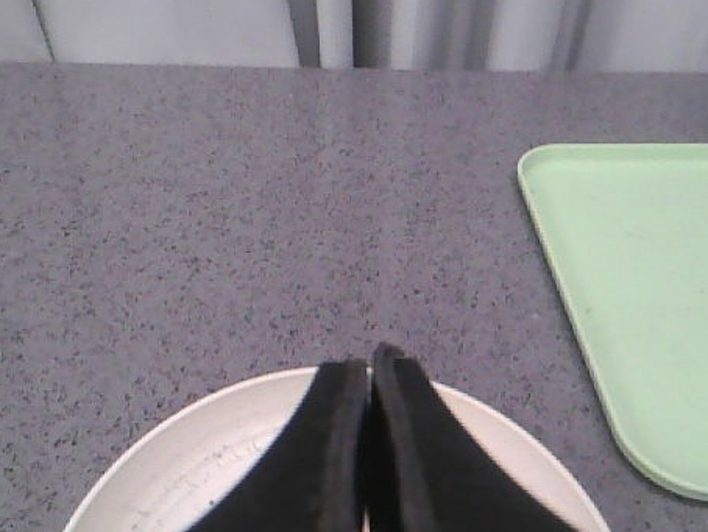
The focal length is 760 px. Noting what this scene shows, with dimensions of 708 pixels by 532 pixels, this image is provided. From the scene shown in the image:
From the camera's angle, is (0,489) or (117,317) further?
(117,317)

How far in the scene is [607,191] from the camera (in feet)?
1.590

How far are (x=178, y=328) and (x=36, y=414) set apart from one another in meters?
0.075

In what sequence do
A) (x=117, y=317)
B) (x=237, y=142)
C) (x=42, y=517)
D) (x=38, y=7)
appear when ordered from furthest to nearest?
(x=38, y=7), (x=237, y=142), (x=117, y=317), (x=42, y=517)

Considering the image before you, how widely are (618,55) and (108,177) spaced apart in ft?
1.389

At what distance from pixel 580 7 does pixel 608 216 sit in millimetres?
242

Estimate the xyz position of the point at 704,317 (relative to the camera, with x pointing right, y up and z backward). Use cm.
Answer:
(18.2, -2.7, -39.7)

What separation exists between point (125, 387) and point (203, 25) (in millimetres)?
338

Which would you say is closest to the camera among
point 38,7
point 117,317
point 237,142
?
point 117,317

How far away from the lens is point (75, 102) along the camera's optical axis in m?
0.562

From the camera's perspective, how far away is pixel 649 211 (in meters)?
0.468

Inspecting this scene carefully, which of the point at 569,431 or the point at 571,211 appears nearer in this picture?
the point at 569,431

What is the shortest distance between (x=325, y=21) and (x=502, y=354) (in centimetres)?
33.9

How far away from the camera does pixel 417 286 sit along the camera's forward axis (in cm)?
41.7

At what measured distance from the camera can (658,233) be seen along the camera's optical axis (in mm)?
451

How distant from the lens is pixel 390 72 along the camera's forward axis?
616mm

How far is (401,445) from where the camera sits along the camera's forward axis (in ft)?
0.304

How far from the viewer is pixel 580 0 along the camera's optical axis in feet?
2.025

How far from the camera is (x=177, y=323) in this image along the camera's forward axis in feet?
1.285

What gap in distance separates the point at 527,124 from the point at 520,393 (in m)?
0.260

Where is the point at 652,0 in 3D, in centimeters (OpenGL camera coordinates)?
(23.8, 21.1, -60.0)

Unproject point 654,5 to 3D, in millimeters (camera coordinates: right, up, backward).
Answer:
(239, 208, -601)

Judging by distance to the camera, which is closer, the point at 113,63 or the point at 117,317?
the point at 117,317
